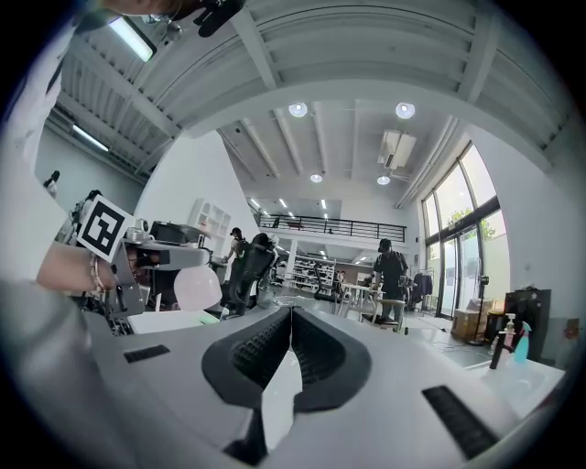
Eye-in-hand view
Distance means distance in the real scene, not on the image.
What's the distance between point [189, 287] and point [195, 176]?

3315 mm

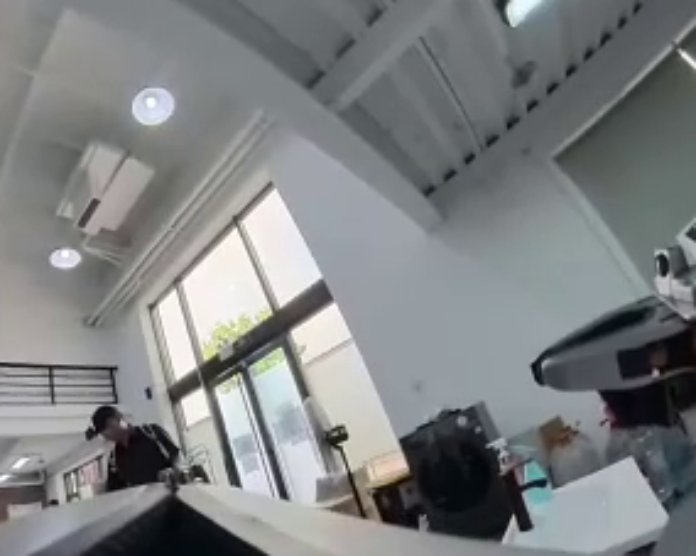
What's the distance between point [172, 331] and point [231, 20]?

5670 mm

